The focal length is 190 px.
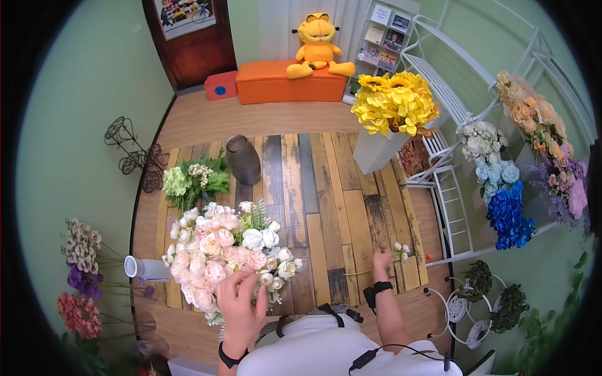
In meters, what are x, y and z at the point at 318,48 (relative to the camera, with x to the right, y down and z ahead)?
(0.095, -1.367, 1.515)

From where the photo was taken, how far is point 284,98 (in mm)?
1808

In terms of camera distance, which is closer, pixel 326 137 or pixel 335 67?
pixel 326 137

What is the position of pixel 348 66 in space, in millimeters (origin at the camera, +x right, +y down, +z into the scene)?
(382, -1174, 1568)

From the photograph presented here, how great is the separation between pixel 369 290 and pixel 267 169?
0.62 metres

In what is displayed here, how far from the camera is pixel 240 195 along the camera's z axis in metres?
0.77

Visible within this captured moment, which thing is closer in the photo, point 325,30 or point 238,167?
point 238,167

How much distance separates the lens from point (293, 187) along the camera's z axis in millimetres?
802

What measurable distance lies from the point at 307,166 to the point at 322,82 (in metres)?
1.31

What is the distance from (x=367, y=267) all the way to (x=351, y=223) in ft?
0.62

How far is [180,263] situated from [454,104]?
1655 millimetres

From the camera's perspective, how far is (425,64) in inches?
46.41

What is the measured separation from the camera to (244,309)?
229 mm

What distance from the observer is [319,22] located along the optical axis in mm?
1277

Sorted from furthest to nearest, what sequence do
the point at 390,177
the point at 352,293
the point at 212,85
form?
the point at 212,85 → the point at 390,177 → the point at 352,293

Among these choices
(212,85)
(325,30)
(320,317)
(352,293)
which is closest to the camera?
(320,317)

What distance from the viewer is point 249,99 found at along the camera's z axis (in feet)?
5.77

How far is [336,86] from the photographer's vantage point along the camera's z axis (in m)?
1.74

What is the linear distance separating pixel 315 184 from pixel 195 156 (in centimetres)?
60.6

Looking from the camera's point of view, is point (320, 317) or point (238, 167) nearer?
point (320, 317)

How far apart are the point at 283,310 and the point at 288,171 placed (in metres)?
0.56

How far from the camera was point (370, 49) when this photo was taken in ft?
4.88

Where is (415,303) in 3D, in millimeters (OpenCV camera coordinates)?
(817, 880, 1108)
